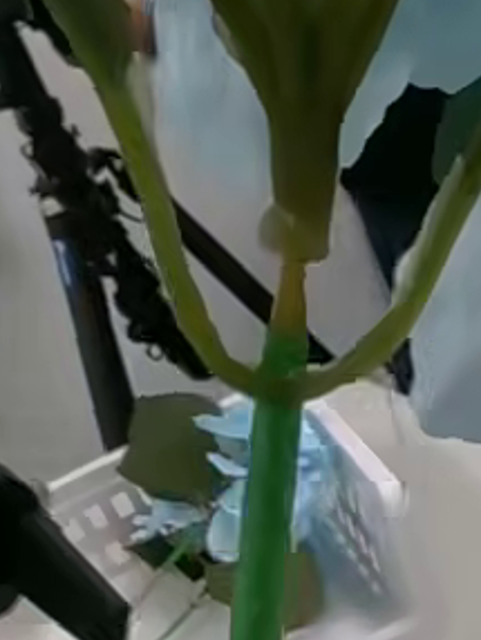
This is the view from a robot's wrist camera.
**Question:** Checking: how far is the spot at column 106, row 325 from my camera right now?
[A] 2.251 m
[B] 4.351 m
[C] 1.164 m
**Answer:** [C] 1.164 m

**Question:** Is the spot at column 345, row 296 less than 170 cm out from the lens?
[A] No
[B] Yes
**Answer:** [A] No

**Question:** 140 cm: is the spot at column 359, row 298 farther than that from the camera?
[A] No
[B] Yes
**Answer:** [B] Yes

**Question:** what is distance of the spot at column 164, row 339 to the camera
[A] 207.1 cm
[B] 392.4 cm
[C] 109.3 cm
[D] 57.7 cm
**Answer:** [C] 109.3 cm

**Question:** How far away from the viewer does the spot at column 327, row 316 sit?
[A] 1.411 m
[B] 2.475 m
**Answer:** [B] 2.475 m

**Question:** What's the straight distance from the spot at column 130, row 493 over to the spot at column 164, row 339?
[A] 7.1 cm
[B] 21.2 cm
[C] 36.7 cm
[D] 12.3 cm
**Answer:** [C] 36.7 cm

